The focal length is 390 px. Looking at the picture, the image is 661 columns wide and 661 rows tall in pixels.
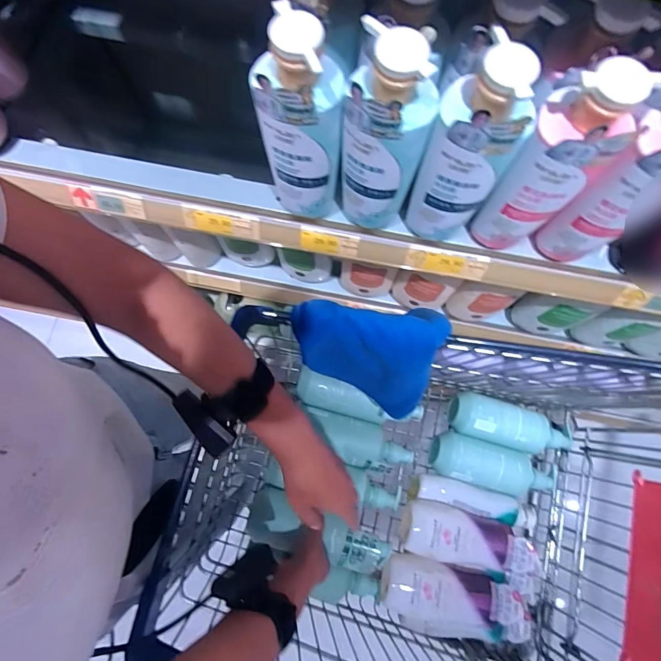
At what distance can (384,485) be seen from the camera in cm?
73.9

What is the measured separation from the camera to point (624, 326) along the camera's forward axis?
0.665 m

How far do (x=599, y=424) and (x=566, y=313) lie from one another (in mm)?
237

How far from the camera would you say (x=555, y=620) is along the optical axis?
2.243 feet

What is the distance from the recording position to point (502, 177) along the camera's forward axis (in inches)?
15.73

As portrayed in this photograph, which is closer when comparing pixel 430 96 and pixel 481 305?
pixel 430 96

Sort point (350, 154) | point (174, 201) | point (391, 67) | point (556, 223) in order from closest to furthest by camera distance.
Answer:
point (391, 67) < point (350, 154) < point (556, 223) < point (174, 201)

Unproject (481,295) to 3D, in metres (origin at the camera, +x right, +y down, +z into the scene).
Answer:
(0.253, -0.058, 0.659)

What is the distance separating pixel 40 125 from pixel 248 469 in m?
0.659

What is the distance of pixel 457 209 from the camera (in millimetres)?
438

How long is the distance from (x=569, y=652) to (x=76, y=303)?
2.882ft

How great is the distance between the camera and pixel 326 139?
14.83 inches

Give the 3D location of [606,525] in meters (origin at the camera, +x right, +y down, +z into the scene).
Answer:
(0.465, 0.328, 0.662)

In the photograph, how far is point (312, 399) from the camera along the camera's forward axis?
701 mm

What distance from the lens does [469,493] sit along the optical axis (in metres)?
0.694

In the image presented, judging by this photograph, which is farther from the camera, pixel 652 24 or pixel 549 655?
pixel 549 655

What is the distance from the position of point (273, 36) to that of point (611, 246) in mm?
484

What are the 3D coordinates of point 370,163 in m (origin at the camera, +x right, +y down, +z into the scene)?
(0.040, -0.165, 0.387)

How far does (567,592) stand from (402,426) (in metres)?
0.388

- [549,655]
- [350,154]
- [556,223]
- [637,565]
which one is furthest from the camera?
[549,655]

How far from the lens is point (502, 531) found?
0.663 meters

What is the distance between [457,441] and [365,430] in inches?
6.51

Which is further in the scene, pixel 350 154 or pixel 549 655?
pixel 549 655
